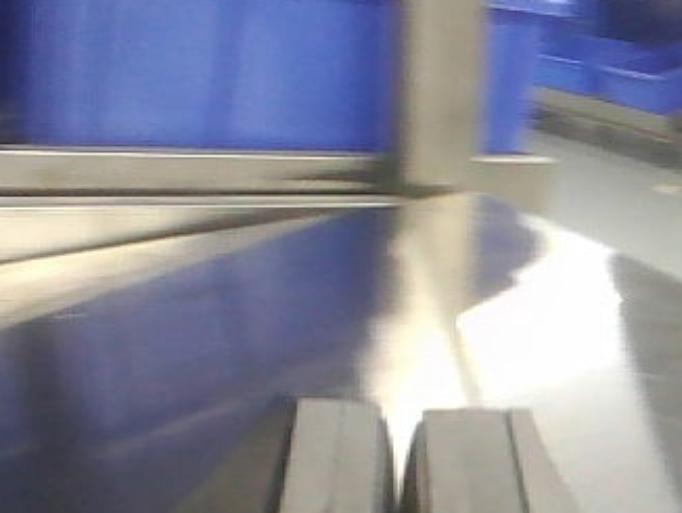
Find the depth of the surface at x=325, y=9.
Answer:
32.0 in
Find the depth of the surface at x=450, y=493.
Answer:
3.8 in
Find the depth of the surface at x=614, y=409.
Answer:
18.1 in
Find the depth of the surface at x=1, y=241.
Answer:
26.3 in
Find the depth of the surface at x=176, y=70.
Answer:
30.3 in
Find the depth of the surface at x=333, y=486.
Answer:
3.8 in
